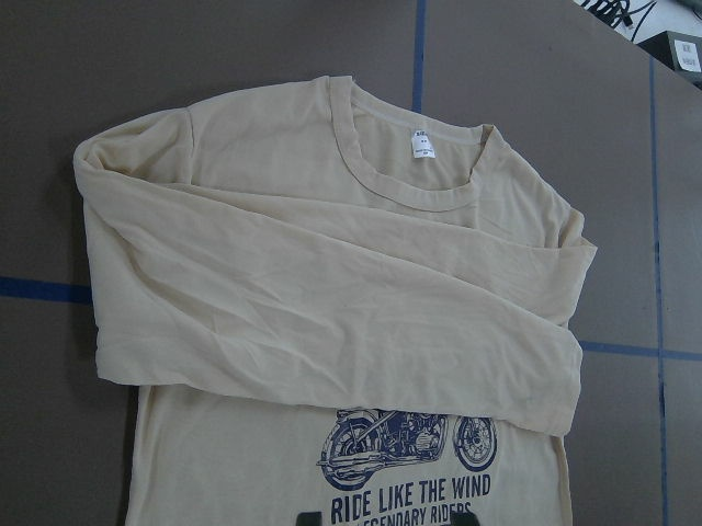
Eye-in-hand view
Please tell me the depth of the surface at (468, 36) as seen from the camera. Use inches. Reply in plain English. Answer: Close to 19.3 in.
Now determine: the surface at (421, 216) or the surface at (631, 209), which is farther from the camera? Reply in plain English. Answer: The surface at (631, 209) is deeper.
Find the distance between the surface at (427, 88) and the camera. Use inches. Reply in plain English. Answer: It's roughly 17.8 in from the lens.
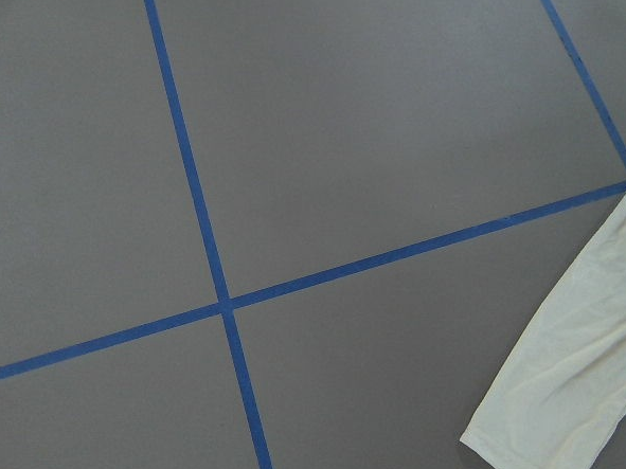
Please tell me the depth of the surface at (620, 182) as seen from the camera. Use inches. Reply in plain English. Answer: Close to 18.1 in.
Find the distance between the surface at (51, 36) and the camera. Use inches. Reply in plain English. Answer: It's roughly 19.6 in from the lens.
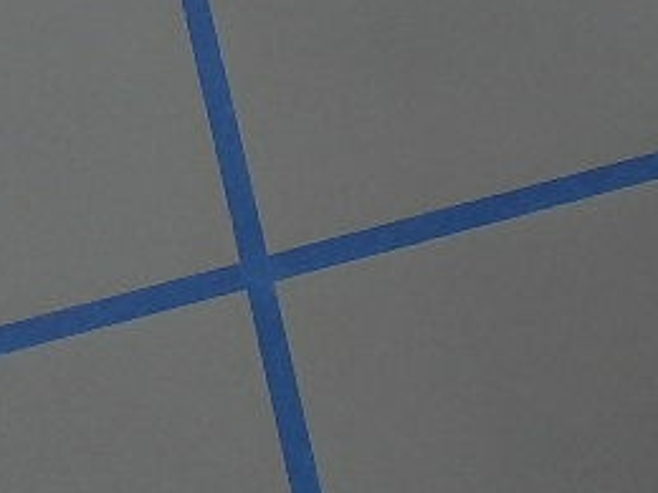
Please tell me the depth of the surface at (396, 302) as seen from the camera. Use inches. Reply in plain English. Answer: Close to 16.8 in.
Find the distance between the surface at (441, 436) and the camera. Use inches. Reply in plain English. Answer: It's roughly 16.4 in from the lens.
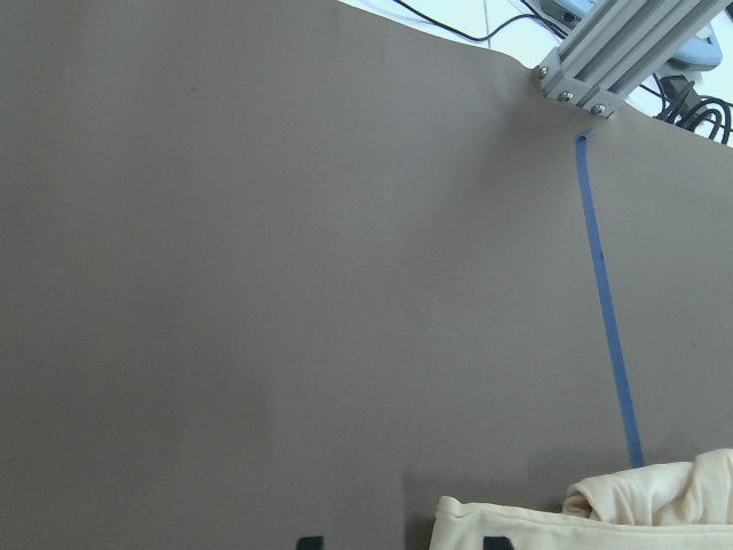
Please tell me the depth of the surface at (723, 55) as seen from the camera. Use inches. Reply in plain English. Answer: Close to 32.1 in.
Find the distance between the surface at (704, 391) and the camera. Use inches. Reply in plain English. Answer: It's roughly 13.9 in from the lens.
